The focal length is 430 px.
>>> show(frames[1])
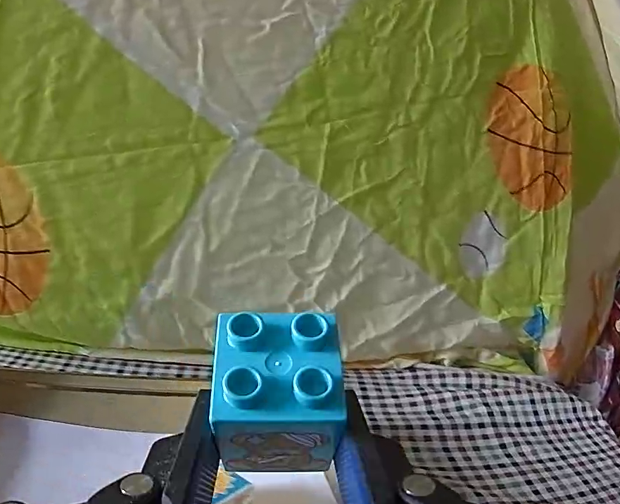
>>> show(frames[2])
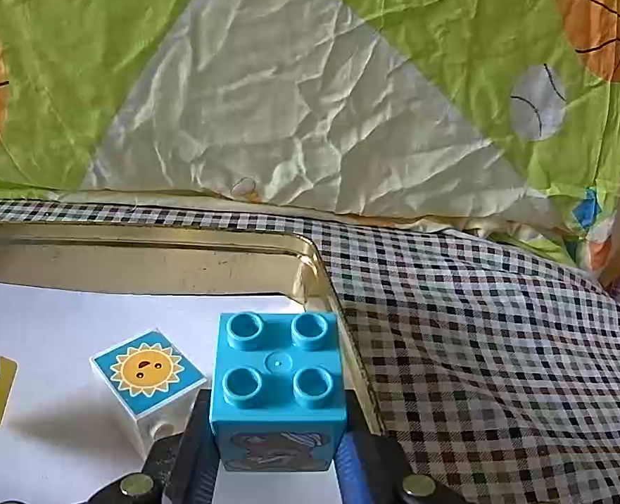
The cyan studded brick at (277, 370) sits 10.0 centimeters from the camera.
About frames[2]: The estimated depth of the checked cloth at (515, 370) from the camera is 24.4 centimeters.
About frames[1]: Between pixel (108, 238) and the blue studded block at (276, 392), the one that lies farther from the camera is pixel (108, 238).
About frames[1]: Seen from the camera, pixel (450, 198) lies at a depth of 41.0 centimeters.
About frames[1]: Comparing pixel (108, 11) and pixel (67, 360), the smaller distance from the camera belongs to pixel (108, 11).
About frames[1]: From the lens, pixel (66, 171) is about 31.9 centimeters away.
